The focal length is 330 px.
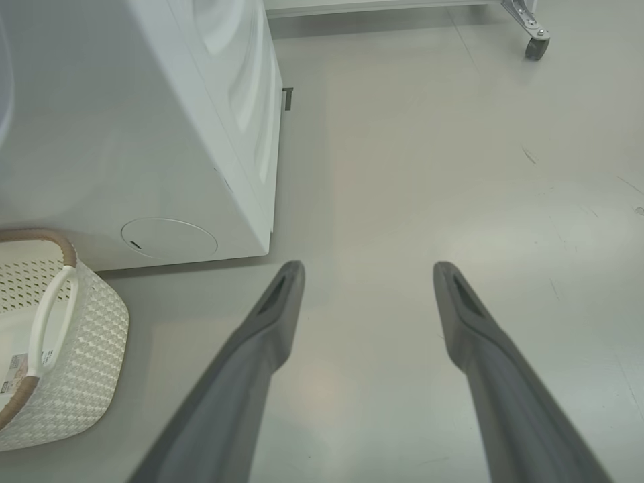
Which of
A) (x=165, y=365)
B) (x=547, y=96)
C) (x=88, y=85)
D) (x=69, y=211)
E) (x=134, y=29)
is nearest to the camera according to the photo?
(x=134, y=29)

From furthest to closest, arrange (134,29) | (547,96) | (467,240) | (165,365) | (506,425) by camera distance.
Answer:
(547,96) > (467,240) > (165,365) > (134,29) > (506,425)

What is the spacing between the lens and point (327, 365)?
42.1 centimetres

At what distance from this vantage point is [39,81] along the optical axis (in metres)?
0.268

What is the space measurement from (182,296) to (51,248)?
0.165m

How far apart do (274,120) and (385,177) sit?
248 mm

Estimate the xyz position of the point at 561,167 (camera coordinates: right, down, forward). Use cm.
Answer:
(44.1, -14.0, 57.2)

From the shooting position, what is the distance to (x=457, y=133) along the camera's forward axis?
0.661 m

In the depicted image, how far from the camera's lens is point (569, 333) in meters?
0.398

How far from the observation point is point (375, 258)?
0.510 metres

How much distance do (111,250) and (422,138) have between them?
1.869 ft

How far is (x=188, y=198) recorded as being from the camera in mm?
385

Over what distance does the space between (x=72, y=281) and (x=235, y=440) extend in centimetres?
40.0

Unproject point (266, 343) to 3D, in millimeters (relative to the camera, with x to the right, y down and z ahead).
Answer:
(-14, 25, 81)

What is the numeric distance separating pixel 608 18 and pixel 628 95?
0.415m

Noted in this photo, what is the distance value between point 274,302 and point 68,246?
40.3 centimetres

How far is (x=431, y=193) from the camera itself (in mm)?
575

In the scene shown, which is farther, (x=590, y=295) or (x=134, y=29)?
(x=590, y=295)

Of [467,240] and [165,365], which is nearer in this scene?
[165,365]

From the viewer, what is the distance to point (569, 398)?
13.90 inches

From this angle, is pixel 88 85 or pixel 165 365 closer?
pixel 88 85

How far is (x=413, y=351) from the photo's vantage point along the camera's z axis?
16.39 inches

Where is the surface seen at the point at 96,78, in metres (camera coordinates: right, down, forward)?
(-0.172, -0.124, 0.270)
